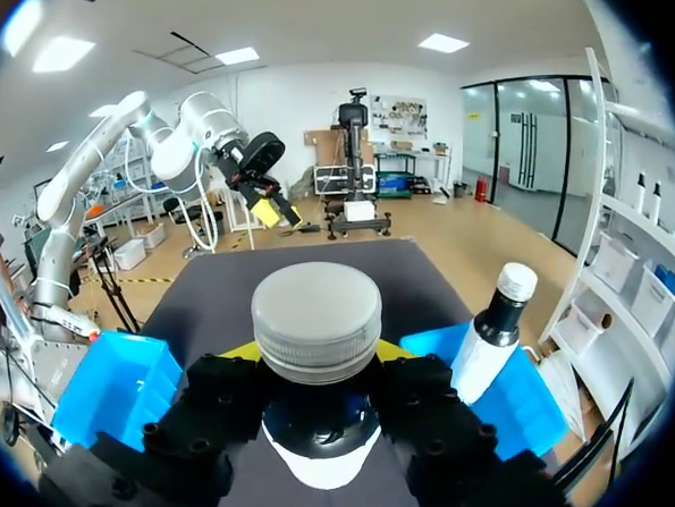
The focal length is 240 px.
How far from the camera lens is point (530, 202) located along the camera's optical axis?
8.957ft

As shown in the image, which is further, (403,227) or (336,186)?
(336,186)

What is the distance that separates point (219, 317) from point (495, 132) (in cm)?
458.1

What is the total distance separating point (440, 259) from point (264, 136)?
6.875ft

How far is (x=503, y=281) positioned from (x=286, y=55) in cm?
416.4

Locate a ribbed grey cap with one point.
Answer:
(318, 321)

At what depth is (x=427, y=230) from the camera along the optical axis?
8.843 ft

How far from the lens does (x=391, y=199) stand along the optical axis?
12.522 ft

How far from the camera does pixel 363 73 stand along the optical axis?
333.2cm

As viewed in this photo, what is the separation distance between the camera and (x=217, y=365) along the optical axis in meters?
0.074

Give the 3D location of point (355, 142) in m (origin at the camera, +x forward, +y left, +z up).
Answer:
(2.239, -0.188, 1.122)

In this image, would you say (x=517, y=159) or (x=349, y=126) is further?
(x=517, y=159)

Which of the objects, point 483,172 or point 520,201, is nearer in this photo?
point 520,201

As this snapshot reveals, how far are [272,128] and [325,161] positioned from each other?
1.109 metres

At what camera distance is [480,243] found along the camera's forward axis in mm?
2372

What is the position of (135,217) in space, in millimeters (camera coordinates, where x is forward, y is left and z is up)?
(3411, 3921, 710)

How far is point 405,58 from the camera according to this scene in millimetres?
2976

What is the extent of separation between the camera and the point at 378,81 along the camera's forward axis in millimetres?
3427
